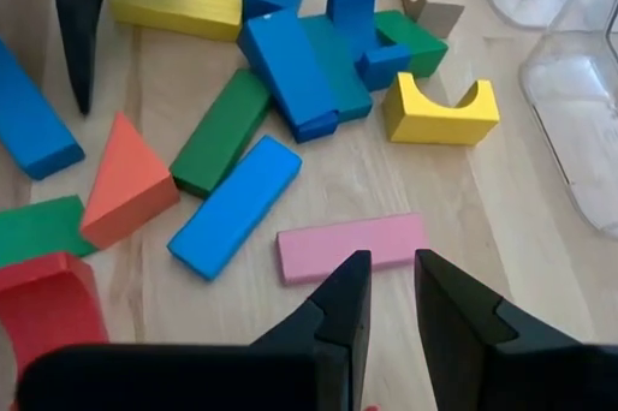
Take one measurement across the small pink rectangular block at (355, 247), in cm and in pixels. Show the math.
True size ≈ 7.6 cm
Endpoints: (281, 259), (426, 237)
Apparent size = sqrt((426 - 281)^2 + (259 - 237)^2) = 147 px
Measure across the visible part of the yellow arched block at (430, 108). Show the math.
True size ≈ 6.8 cm
Endpoints: (382, 106), (496, 111)
Apparent size = sqrt((496 - 382)^2 + (111 - 106)^2) = 114 px
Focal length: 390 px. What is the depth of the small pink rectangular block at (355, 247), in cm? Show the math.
Depth = focal length * true size / apparent size = 390 * 7.6 / 147 = 20.2 cm
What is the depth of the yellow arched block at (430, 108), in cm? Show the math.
Depth = focal length * true size / apparent size = 390 * 6.8 / 114 = 23.3 cm
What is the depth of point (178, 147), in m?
0.209
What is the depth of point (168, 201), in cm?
18.9
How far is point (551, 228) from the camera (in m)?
0.244
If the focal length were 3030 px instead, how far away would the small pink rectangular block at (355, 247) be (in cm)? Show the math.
Depth = focal length * true size / apparent size = 3030 * 7.6 / 147 = 156.7 cm
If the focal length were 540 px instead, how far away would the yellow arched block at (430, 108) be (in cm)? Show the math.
Depth = focal length * true size / apparent size = 540 * 6.8 / 114 = 32.2 cm
